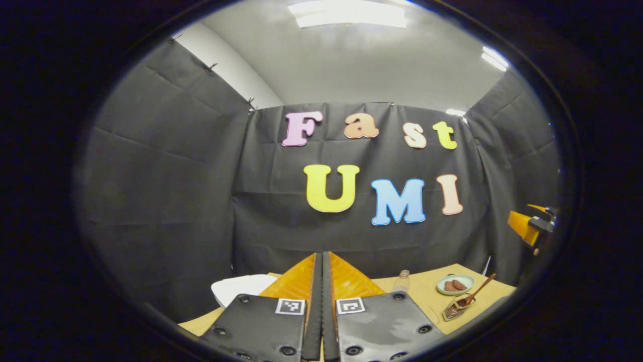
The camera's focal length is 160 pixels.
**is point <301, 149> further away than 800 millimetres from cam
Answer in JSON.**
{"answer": true}

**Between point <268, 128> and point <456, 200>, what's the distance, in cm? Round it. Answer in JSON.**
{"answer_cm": 153}

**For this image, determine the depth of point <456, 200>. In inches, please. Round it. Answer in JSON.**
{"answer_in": 31}

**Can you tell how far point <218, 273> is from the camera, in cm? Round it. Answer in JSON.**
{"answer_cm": 74}

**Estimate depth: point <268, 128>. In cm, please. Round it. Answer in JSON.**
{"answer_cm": 119}

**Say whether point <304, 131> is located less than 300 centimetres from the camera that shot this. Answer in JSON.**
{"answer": true}

